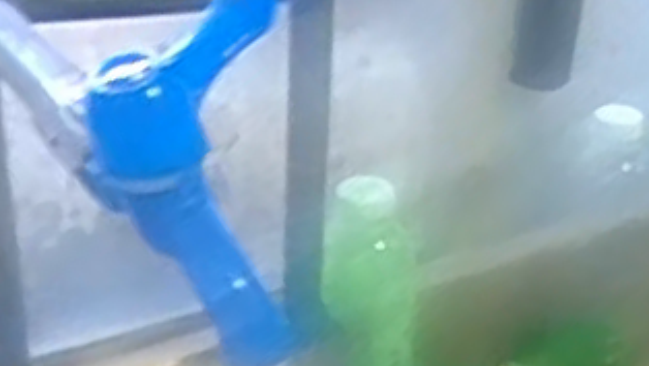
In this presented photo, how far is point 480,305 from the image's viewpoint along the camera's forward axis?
0.831 metres

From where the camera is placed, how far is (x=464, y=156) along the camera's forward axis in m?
0.909

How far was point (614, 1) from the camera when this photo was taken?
3.050ft

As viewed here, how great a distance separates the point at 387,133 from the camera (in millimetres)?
893

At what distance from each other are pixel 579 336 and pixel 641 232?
0.086 metres

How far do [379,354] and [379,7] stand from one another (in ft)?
0.828

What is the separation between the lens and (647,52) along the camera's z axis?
3.056ft

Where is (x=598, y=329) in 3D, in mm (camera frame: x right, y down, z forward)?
(186, 99, 827)

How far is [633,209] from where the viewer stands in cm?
79.1

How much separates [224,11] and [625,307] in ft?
1.810

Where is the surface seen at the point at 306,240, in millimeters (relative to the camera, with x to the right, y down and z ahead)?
(-9, 29, 629)

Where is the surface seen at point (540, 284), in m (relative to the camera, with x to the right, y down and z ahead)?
(0.146, 0.068, 0.826)

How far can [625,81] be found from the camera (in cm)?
92.7

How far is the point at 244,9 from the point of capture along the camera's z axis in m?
0.345

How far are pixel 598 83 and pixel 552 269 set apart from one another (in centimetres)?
17.5

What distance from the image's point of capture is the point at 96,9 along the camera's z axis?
0.694 metres
